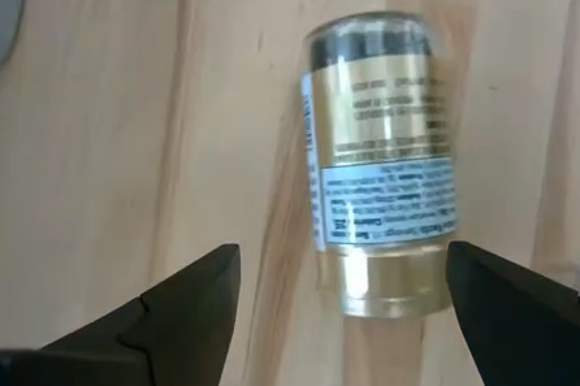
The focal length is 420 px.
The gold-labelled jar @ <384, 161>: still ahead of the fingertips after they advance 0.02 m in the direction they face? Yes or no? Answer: Yes.
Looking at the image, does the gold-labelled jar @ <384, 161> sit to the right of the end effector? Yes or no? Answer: Yes.
